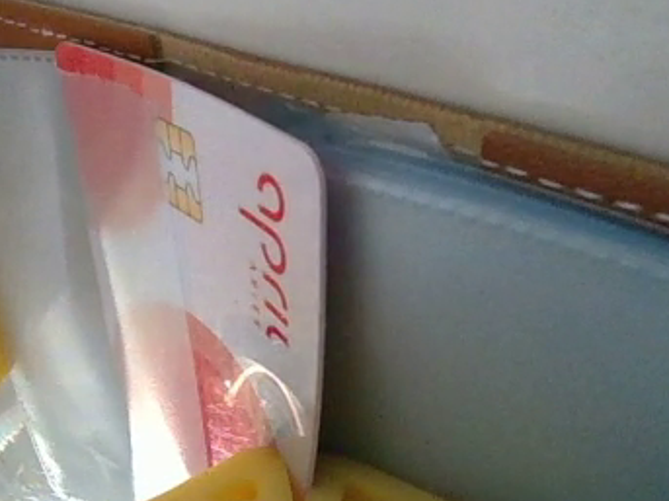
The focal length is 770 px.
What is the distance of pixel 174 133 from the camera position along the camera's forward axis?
83 mm

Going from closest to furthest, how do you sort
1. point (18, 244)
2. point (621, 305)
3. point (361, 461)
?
point (621, 305), point (361, 461), point (18, 244)

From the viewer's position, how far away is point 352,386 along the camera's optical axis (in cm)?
8.7

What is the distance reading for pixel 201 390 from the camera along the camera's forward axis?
0.329ft

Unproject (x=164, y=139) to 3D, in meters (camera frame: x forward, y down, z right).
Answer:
(0.085, -0.013, -0.019)

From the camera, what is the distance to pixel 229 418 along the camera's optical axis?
0.097 meters

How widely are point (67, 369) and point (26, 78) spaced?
0.051m

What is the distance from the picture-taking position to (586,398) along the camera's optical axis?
68 millimetres

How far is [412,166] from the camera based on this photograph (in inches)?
2.83

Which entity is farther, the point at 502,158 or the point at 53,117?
the point at 53,117

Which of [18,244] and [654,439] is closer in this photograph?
[654,439]

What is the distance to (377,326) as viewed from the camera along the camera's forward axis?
80 millimetres

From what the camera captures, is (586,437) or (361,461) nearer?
(586,437)

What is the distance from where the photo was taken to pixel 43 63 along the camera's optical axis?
0.322 ft

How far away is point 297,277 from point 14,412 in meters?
0.146

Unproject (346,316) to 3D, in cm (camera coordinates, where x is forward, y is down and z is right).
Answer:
(8.3, 0.7, 0.1)

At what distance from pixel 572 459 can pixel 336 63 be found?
4.4cm

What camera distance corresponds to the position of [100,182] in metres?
0.100

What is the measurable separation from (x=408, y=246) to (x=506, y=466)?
0.024 meters

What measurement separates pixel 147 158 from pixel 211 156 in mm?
14

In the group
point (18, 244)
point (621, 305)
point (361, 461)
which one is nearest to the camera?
point (621, 305)

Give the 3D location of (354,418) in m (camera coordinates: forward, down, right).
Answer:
(0.089, 0.019, 0.002)

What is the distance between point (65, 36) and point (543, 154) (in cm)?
6.5
